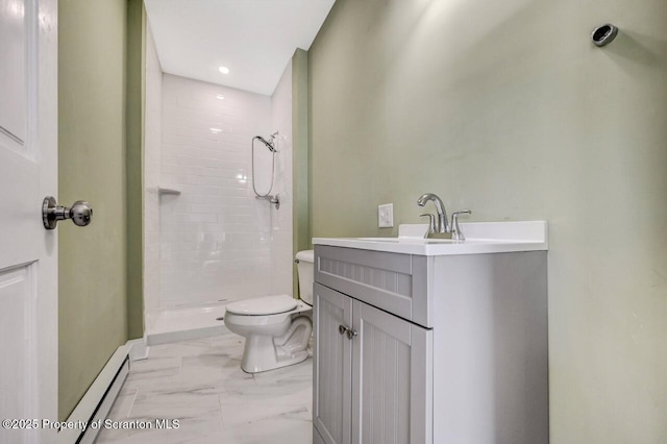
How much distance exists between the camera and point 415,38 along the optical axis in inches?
49.8

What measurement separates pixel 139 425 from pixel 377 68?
81.5 inches

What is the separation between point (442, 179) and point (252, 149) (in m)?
2.54

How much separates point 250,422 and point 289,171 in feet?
6.30

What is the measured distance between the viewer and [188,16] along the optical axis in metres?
2.11

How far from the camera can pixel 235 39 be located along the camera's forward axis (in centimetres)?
235

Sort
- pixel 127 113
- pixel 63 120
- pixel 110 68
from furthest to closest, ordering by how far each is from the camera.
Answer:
1. pixel 127 113
2. pixel 110 68
3. pixel 63 120

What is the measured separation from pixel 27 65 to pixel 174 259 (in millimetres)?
2617

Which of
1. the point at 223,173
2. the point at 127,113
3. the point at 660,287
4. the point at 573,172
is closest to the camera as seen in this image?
the point at 660,287

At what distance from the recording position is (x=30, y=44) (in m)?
0.54

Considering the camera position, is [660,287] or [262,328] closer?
[660,287]

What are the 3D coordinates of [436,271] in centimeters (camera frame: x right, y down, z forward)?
(23, 11, 64)

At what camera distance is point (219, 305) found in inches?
118

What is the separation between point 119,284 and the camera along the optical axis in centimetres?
180

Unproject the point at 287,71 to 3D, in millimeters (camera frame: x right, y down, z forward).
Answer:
(-438, -1422, 2746)

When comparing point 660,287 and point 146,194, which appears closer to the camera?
point 660,287

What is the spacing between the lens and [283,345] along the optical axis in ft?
6.36

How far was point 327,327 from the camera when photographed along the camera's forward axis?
106 centimetres

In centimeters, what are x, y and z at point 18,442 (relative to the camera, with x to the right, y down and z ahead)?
(-51, 36, 47)

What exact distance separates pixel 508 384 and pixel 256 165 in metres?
3.02

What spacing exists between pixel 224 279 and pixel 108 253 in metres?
1.52

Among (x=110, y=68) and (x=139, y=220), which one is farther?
(x=139, y=220)

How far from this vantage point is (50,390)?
59 centimetres
